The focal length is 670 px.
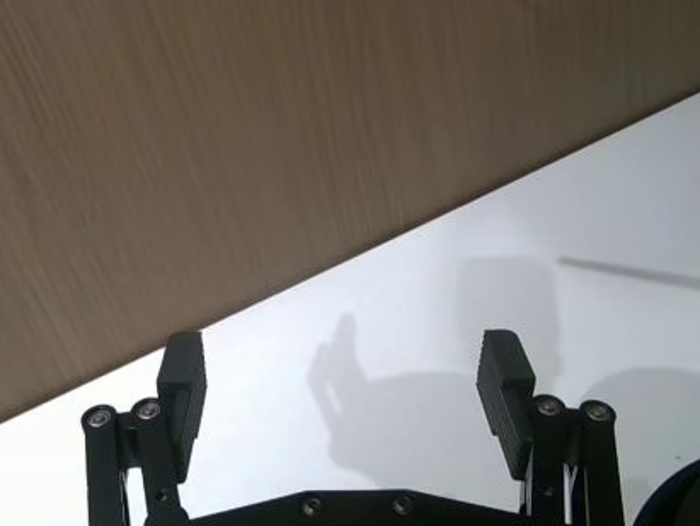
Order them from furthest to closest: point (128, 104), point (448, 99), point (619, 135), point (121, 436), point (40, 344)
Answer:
1. point (619, 135)
2. point (448, 99)
3. point (40, 344)
4. point (128, 104)
5. point (121, 436)

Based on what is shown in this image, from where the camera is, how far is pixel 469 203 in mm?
471

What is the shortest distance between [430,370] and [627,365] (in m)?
0.093

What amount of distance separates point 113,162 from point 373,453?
0.198 meters

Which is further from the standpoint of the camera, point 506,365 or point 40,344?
point 40,344

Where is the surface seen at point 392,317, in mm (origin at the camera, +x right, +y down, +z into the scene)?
(24, 30, 387)

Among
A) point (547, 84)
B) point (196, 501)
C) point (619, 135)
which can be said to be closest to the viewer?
point (196, 501)

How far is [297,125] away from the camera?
0.389 metres

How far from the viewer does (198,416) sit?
170 millimetres

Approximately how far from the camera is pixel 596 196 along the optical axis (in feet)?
1.459

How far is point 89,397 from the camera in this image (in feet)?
1.257

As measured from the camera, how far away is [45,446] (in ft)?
1.170

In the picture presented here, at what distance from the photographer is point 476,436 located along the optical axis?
12.08 inches

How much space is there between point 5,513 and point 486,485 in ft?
0.749

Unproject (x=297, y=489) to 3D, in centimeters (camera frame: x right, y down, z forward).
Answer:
(-2.4, 10.0, 30.2)

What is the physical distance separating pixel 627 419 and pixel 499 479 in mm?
62

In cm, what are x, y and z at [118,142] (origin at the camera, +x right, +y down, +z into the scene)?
(-12.2, -6.4, 34.3)

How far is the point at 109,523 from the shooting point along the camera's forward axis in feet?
0.464

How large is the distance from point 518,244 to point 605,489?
288 millimetres

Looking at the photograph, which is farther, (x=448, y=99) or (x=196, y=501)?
(x=448, y=99)

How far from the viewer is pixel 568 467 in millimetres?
153

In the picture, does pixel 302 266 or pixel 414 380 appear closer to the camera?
pixel 414 380

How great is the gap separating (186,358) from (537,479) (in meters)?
0.087
